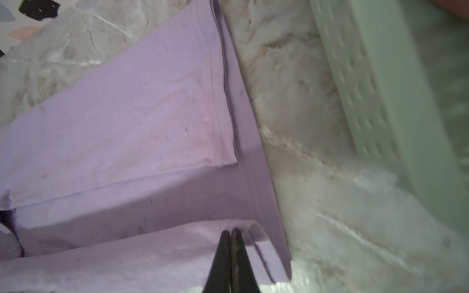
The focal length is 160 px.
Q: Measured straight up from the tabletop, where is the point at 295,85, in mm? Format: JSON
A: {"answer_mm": 0}
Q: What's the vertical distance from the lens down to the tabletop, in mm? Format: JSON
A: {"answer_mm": 143}
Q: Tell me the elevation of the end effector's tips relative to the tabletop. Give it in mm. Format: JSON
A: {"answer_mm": 54}
